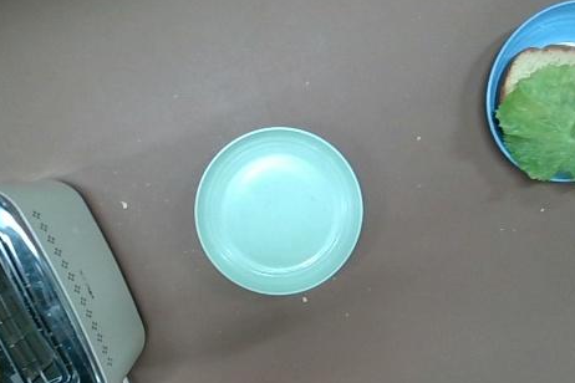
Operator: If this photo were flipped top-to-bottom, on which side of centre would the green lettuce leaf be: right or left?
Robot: Right.
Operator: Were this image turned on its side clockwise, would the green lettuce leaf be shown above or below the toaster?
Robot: Below.
